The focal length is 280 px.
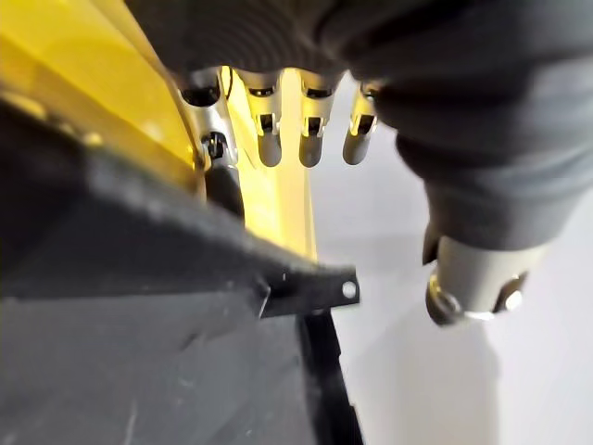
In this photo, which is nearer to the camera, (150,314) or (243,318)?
(150,314)

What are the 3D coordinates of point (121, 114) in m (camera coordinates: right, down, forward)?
(-0.076, -0.048, 0.115)

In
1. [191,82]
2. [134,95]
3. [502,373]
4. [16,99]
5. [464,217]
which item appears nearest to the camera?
[16,99]

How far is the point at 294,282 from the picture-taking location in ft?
0.307

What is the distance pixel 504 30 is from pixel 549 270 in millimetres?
681

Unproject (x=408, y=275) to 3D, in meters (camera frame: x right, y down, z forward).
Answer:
(0.208, 0.092, 0.558)

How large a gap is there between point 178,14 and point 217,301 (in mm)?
84

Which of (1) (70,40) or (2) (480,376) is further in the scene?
(2) (480,376)

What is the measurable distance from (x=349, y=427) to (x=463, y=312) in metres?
0.124

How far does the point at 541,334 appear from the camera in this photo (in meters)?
0.527

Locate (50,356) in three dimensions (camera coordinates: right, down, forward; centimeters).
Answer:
(-4.5, 2.3, 4.9)

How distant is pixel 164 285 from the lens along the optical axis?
0.069 m

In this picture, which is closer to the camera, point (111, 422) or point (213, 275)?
point (111, 422)

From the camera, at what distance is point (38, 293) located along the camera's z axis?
49mm

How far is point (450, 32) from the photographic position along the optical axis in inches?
1.75

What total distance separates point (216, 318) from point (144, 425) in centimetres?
4.0

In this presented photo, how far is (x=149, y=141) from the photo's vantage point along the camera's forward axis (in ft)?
0.411

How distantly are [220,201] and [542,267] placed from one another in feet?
2.190

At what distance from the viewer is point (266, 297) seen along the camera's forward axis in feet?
0.346

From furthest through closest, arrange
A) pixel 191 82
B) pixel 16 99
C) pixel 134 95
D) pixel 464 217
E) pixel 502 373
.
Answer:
pixel 502 373 → pixel 134 95 → pixel 191 82 → pixel 464 217 → pixel 16 99

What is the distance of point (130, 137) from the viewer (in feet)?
0.378

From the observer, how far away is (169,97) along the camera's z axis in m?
0.127
